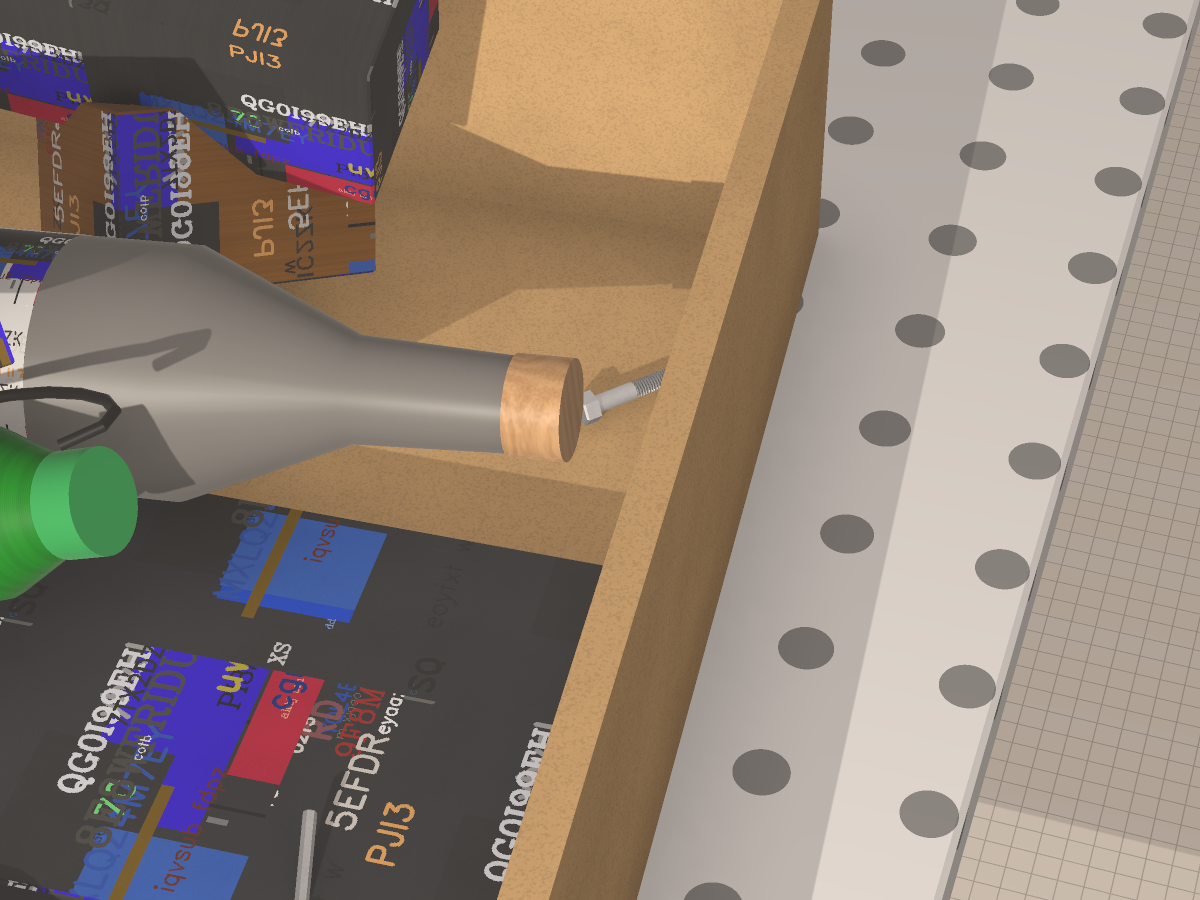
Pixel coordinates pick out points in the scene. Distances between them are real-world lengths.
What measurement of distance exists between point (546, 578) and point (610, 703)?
156 mm

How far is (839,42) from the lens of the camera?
39.60 inches

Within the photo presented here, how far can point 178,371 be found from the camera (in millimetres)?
745

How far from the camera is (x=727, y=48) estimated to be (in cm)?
86.6

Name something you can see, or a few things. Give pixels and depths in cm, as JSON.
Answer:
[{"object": "bottle", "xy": [245, 369], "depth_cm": 74.9}]

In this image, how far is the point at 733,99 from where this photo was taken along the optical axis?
0.88 m

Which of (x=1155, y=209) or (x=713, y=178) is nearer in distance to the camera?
(x=713, y=178)

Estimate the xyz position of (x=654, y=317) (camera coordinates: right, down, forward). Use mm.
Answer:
(18, -45, 893)

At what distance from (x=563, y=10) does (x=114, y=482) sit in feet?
0.80

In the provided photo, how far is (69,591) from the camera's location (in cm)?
77.8

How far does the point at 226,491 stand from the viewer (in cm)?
83.7

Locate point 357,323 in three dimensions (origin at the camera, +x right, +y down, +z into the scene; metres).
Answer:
(-0.082, -0.043, 0.892)

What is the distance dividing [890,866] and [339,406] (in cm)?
20.2

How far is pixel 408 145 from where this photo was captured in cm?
92.7

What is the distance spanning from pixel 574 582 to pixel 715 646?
0.05m

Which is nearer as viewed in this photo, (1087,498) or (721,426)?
(721,426)

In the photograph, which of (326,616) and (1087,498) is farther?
(1087,498)

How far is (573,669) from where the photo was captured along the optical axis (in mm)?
630
